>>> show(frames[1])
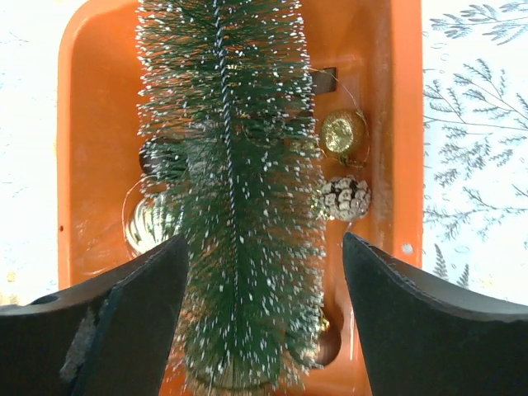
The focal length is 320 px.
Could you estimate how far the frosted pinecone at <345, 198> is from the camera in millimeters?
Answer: 255
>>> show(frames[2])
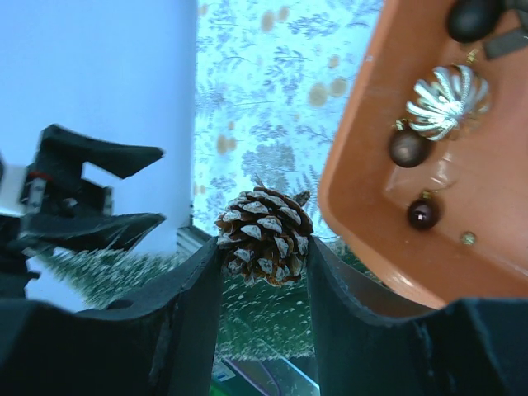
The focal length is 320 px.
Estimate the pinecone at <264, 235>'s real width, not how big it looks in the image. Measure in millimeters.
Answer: 38
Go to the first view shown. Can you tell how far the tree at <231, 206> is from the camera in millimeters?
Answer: 188
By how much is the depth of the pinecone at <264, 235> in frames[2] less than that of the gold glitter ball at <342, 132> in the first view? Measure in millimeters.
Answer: 123
